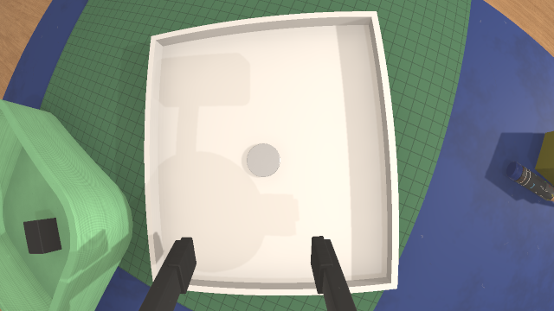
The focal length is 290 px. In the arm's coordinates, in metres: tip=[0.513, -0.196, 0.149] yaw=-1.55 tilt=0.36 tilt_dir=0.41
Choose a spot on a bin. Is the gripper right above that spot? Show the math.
Bin: at (35, 199)
Spot straight below the gripper: (268, 231)
Gap right in the image ≈ -0.256 m
Gap up in the image ≈ 0.015 m
Image right, in the arm's axes = (cos(yaw), sin(yaw)) = (cos(-1.55), sin(-1.55)) = (0.021, -1.000)
Image up, in the arm's axes = (-sin(yaw), cos(yaw)) = (1.000, 0.021)
Move = gap right × image right + gap up × image up = -0.256 × (0.021, -1.000) + 0.015 × (1.000, 0.021) = (0.010, 0.256) m
Target = tip + move = (0.513, -0.196) + (0.010, 0.256) = (0.523, 0.060) m
Length of the move = √(0.010² + 0.256²) = 0.256 m
Lined up (within 0.02 m)? 0.256 ≥ 0.02, so no
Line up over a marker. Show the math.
Marker: at (531, 180)
Spot straight below the gripper: (268, 231)
Gap right in the image ≈ 0.217 m
Gap up in the image ≈ 0.028 m
Image right, in the arm's axes = (cos(yaw), sin(yaw)) = (cos(-1.55), sin(-1.55)) = (0.021, -1.000)
Image up, in the arm's axes = (-sin(yaw), cos(yaw)) = (1.000, 0.021)
Move = gap right × image right + gap up × image up = 0.217 × (0.021, -1.000) + 0.028 × (1.000, 0.021) = (0.033, -0.216) m
Target = tip + move = (0.513, -0.196) + (0.033, -0.216) = (0.546, -0.412) m
Length of the move = √(0.033² + (-0.216)²) = 0.219 m
Lined up already (within 0.02 m)? 0.219 ≥ 0.02, so no
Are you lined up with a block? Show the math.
Block: at (42, 236)
Spot straight below the gripper: (268, 231)
Gap right in the image ≈ -0.213 m
Gap up in the image ≈ -0.017 m
Image right, in the arm's axes = (cos(yaw), sin(yaw)) = (cos(-1.55), sin(-1.55)) = (0.021, -1.000)
Image up, in the arm's axes = (-sin(yaw), cos(yaw)) = (1.000, 0.021)
Move = gap right × image right + gap up × image up = -0.213 × (0.021, -1.000) + (-0.017) × (1.000, 0.021) = (-0.021, 0.213) m
Target = tip + move = (0.513, -0.196) + (-0.021, 0.213) = (0.492, 0.017) m
Length of the move = √((-0.021)² + 0.213²) = 0.214 m
Lined up (within 0.02 m)? 0.214 ≥ 0.02, so no
